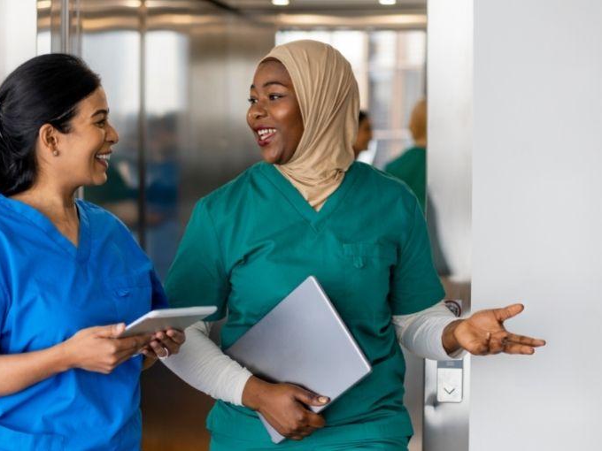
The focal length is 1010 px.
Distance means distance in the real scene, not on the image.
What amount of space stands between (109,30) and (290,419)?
64.0 inches

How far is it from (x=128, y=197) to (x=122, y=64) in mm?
442

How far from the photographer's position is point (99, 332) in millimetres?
1536

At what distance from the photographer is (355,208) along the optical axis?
199 centimetres

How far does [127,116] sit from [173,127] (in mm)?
334

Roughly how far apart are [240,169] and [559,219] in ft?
6.07

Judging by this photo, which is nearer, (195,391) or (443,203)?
(443,203)

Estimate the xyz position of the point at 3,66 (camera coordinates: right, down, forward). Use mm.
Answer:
(-762, -408, 2565)

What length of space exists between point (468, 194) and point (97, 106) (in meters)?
0.93

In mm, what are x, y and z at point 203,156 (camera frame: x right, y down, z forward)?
(-367, -260, 3761)

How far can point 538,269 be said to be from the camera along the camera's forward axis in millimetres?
2270

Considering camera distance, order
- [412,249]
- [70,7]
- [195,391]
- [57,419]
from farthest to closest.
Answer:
[195,391] → [70,7] → [412,249] → [57,419]

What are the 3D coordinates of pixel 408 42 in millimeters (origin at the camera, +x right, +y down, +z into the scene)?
(458, -782, 4292)

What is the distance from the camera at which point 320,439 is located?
192 cm

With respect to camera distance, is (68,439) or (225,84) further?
(225,84)

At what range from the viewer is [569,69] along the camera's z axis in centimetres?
225

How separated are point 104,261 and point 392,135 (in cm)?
275

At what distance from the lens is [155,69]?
3.44 metres

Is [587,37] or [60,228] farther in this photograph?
[587,37]

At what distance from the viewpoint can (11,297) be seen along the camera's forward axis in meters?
1.58

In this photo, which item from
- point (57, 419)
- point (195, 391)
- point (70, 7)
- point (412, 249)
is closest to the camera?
point (57, 419)

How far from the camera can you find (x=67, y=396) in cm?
162

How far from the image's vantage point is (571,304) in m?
2.27
